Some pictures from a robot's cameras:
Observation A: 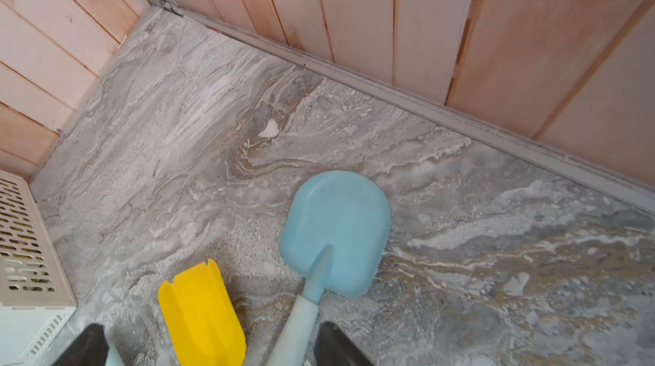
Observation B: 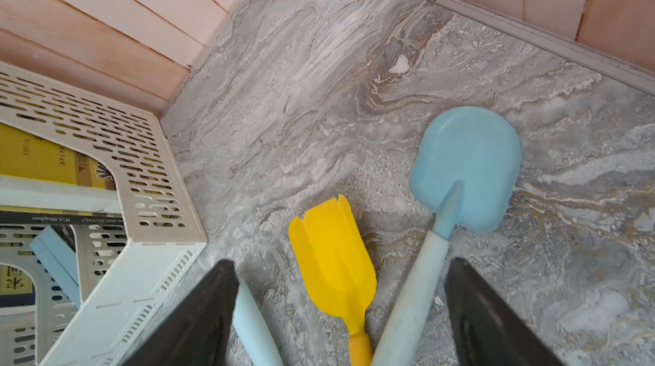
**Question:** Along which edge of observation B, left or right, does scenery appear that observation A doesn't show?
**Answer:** left

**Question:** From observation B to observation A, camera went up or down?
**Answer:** up

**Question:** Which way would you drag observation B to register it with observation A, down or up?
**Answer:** down

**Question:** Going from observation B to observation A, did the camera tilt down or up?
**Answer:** up

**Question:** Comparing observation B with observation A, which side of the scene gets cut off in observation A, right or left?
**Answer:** left

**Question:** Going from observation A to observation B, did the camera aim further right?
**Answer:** no

